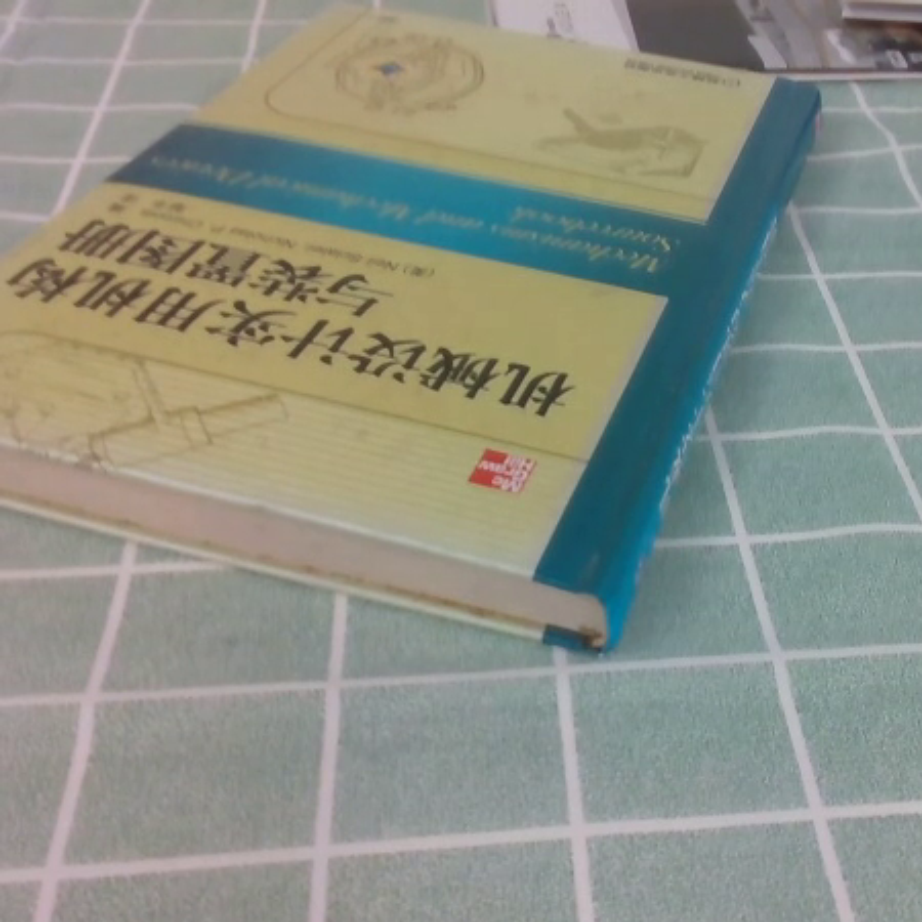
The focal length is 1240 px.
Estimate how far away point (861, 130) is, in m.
0.480
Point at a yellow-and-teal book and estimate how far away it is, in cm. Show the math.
Pixel: (369, 310)
Opposite edges: (62, 213), (713, 371)
Apparent size = √((713 - 62)² + (371 - 213)²) = 670 px
True size ≈ 19.2 cm
Distance from the camera = focal length × true size / apparent size = 1240 × 19.2 / 670 = 35.5 cm
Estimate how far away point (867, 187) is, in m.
0.446
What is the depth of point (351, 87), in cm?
42.3
